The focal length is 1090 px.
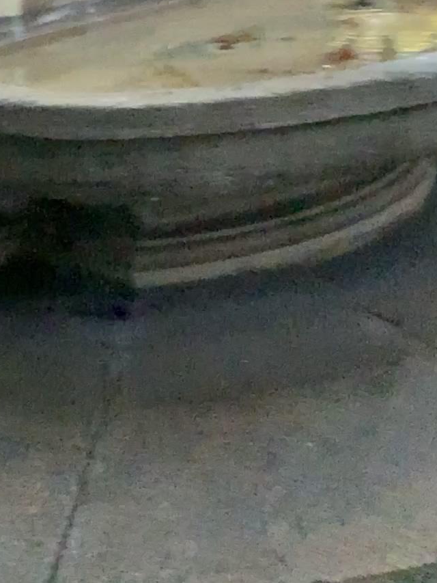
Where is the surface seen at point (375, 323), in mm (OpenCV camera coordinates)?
(442, 87, 3180)

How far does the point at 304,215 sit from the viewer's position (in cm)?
355

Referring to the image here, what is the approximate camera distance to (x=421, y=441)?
2651 mm

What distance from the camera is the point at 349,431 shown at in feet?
8.81

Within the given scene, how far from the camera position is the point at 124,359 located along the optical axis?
300 centimetres

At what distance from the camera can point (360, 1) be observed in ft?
15.1

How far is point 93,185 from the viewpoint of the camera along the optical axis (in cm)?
270

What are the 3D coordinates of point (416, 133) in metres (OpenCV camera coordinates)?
(0.51, -0.41, 2.85)

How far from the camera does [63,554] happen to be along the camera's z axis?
2.27m

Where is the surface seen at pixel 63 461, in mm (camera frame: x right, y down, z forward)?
(-361, 393, 2564)

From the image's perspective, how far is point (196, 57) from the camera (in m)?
4.00

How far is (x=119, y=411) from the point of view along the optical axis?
2768 millimetres
